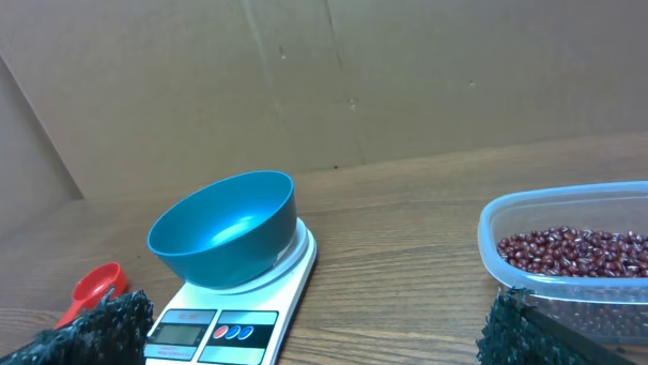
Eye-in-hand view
Input: Find the depth of the surface at 87,154. Measure in cm.
Output: It's roughly 85.2 cm from the lens.
Input: how far away is the surface at 565,361 from the camera in this shot
Measure in cm.
Output: 6.6 cm from the camera.
Input: how far away is the surface at 602,301 from the camera in this shot
Measure in cm.
Output: It's roughly 20.8 cm from the lens.
Input: Distance of the surface at 576,157 from camera < 20 cm? Reply YES or NO.
Output: NO
Input: Distance from camera: which is greater, the surface at 308,316 or the surface at 588,240?
Output: the surface at 308,316
Input: What's the z-distance of the surface at 194,268 from the camera (cm)?
Output: I'd estimate 32.7 cm.
Input: If you stretched a string from the surface at 194,268 straight to the surface at 588,240, how long would it be (cm)?
Output: Around 34.3 cm.
